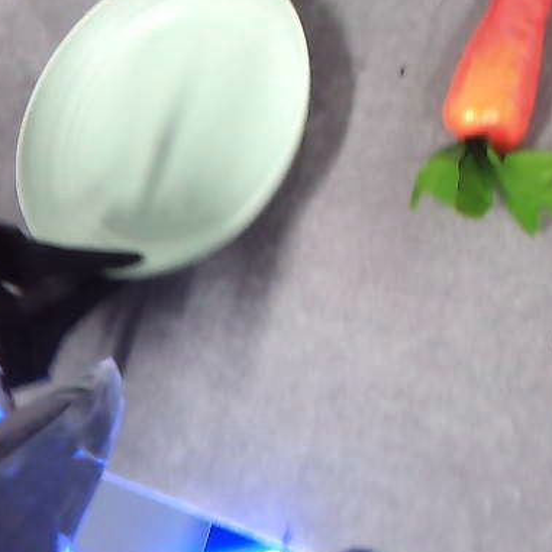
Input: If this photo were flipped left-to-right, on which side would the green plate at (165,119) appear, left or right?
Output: right
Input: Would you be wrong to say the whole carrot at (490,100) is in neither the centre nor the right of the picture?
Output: yes
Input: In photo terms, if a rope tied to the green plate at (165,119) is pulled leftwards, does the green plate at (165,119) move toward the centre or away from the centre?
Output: away from the centre
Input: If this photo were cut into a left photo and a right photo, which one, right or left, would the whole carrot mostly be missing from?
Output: left
